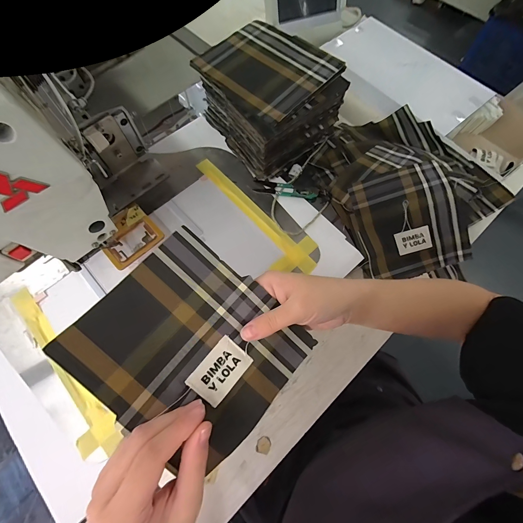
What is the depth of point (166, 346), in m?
0.22
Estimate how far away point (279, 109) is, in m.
0.38
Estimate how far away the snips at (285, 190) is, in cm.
44.6
